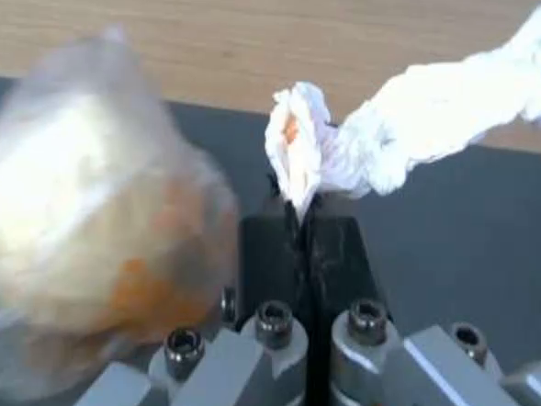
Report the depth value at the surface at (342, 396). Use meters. approx. 0.094 m
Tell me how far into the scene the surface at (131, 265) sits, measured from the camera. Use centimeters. approx. 15.4 cm
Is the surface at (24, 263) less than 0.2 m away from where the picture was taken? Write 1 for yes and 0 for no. 1
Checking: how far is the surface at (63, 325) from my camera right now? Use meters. approx. 0.155 m
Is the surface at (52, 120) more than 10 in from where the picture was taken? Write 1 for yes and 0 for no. 0
